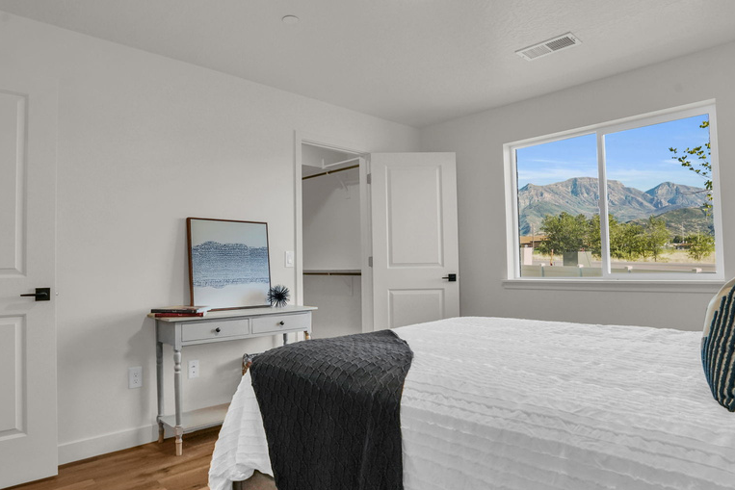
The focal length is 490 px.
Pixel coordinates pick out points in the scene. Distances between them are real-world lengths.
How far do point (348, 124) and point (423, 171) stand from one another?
0.80 m

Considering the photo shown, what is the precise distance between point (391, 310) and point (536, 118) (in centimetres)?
202

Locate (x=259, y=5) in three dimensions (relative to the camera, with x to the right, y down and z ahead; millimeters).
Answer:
(-566, -1250, 2531)

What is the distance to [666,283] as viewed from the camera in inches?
133

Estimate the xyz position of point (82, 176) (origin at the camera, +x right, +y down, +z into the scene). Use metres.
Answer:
(-1.63, -0.39, 2.71)

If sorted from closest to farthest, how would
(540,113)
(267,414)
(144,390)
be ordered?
(267,414) → (144,390) → (540,113)

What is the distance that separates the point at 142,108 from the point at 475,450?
2.83m

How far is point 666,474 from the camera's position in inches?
33.9

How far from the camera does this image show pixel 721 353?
3.62 ft

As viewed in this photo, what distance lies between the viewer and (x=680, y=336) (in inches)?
76.5

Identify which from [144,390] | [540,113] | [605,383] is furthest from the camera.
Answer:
[540,113]

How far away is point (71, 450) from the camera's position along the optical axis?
8.48 ft

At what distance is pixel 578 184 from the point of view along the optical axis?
4.05 meters

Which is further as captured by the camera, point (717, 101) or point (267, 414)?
point (717, 101)

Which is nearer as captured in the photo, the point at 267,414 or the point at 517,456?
the point at 517,456

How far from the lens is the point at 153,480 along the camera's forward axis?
7.63ft

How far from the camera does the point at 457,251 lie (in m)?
4.45

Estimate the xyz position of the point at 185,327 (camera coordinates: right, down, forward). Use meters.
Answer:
(-1.04, 0.47, 2.73)

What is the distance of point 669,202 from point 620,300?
781mm

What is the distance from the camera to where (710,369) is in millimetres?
1142

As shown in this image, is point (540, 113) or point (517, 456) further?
point (540, 113)

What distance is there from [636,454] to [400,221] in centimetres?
352

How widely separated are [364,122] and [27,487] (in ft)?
11.5
